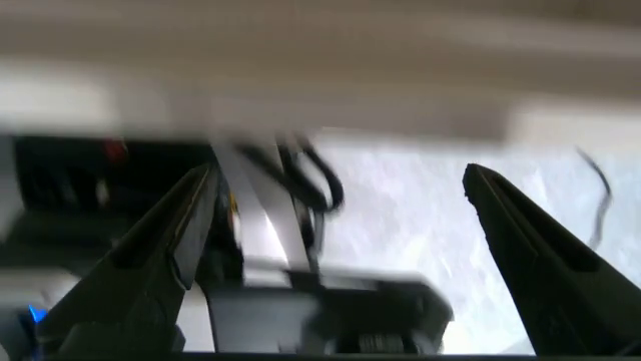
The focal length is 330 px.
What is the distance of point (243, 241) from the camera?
1.806 ft

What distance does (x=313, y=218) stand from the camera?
59.4 cm

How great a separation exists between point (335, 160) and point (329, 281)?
0.476m

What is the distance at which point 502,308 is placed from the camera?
1.061 m

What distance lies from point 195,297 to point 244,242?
10.65 inches

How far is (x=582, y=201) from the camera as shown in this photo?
871 millimetres

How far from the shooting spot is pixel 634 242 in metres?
0.949

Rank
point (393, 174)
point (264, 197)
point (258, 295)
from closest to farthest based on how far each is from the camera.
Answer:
1. point (258, 295)
2. point (264, 197)
3. point (393, 174)

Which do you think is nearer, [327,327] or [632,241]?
[327,327]

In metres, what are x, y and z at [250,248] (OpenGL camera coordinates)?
(-0.117, -0.119, -0.556)

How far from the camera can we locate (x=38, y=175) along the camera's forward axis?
0.444 m

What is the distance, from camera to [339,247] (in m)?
0.907

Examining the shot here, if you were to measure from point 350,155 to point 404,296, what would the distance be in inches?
18.97

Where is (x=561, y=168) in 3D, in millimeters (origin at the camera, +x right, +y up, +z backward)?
(622, 23, -829)

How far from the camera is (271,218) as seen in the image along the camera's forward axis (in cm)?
54.1

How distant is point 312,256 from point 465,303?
68.6 centimetres

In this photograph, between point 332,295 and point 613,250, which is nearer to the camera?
point 332,295

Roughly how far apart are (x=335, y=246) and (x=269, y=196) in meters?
0.435

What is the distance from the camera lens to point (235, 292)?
0.950 feet

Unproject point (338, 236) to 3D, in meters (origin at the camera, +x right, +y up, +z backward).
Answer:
(0.051, -0.158, -0.891)

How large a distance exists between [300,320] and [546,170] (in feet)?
2.658

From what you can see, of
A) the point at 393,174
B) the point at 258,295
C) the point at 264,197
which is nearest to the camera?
the point at 258,295

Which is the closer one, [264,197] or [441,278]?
[264,197]
